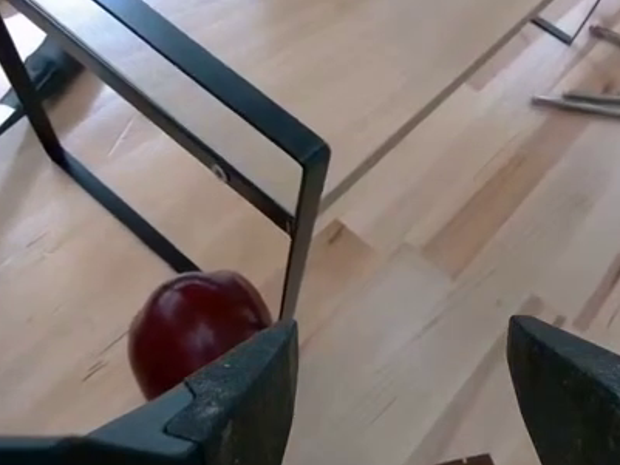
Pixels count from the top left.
- Euclidean distance pixel 483,380 to the dark red ball at pixel 197,323 (centimeters): 17.5
- camera depth of pixel 367,203 (centimeters): 35.0
- the dark red ball at pixel 197,323 camera depth (centimeters): 23.2
- camera-to-pixel 571,246 distance (centimeters): 34.9
- pixel 345,317 z-depth (centimeters): 30.7
- range to pixel 483,380 (centimeters): 29.4
